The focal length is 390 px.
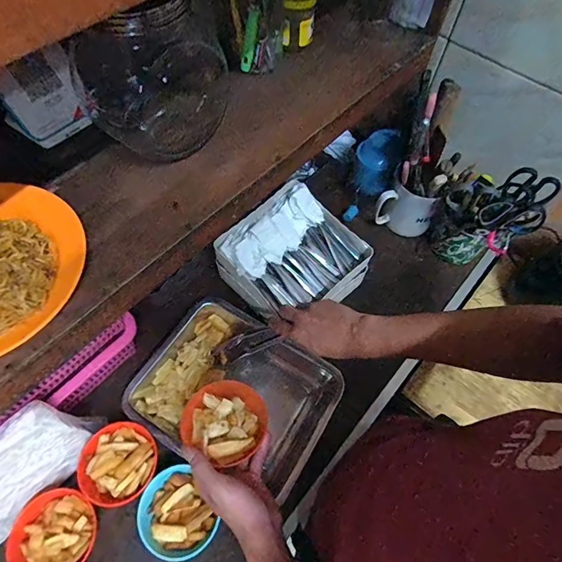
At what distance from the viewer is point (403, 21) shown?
0.67 meters

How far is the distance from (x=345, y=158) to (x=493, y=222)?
0.39m

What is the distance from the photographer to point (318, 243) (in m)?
0.73

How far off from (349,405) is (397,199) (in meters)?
0.41

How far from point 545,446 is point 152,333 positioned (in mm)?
574

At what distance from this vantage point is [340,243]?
725 mm

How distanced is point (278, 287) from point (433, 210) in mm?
342

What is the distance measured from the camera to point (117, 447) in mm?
580

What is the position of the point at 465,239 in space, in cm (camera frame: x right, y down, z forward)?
(34.8, -7.8, 72.5)

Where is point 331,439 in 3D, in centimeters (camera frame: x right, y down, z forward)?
(8.5, 26.3, 64.0)

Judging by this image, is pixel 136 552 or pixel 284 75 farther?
pixel 284 75

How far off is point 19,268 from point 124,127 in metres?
0.24

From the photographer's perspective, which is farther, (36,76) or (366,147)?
(366,147)

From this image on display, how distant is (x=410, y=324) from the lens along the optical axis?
0.48 meters

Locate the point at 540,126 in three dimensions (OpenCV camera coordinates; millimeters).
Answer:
(448, -267, 666)

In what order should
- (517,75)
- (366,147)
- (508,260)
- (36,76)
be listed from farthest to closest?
1. (508,260)
2. (366,147)
3. (517,75)
4. (36,76)

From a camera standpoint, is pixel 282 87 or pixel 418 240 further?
pixel 418 240

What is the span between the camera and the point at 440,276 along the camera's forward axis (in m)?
0.83

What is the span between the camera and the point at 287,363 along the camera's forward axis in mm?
679

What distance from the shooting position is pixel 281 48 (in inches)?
23.35

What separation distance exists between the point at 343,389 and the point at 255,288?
22.8 cm

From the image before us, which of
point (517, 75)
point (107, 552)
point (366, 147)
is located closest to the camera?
point (107, 552)

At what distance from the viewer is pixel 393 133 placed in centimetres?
73.3
